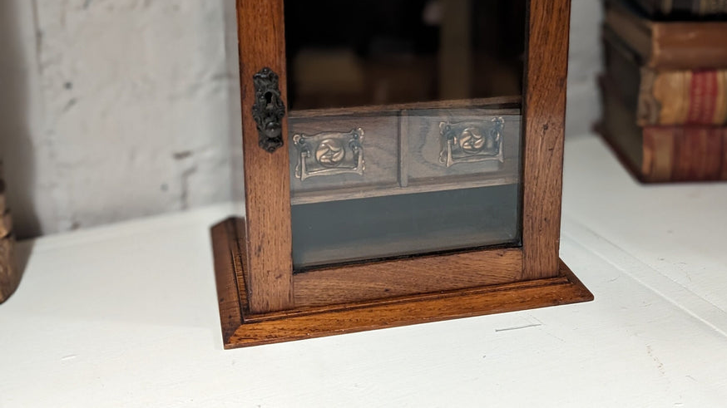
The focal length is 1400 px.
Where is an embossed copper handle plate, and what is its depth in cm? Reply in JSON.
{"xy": [328, 154], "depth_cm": 109.3}
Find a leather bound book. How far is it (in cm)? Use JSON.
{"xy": [719, 41], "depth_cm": 135.5}
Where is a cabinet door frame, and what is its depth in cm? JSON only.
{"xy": [266, 51], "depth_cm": 104.6}
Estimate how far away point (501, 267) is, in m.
1.141
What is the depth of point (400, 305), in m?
1.115
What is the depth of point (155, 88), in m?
1.324
